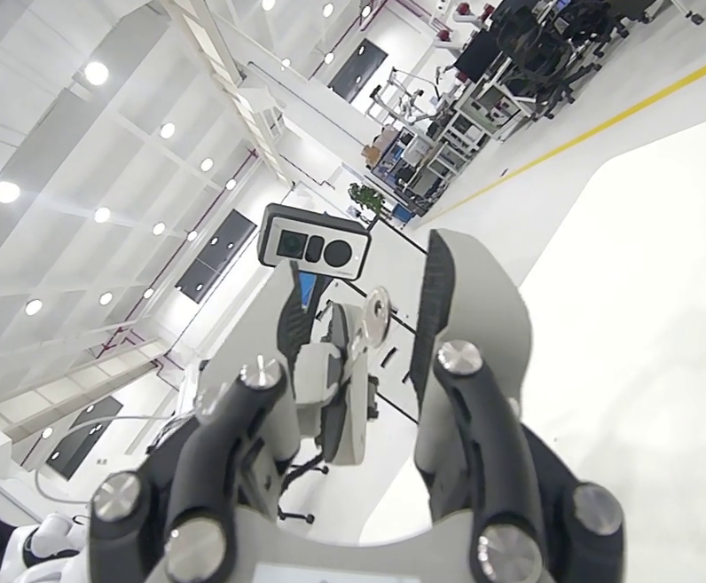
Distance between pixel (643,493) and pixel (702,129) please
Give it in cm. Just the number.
36.0
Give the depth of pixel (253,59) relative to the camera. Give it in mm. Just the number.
5023
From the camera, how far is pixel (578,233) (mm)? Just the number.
505
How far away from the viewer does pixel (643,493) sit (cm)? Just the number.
25.0
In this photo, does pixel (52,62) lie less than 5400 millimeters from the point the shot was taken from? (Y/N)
Y
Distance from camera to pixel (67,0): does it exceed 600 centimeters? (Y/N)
N
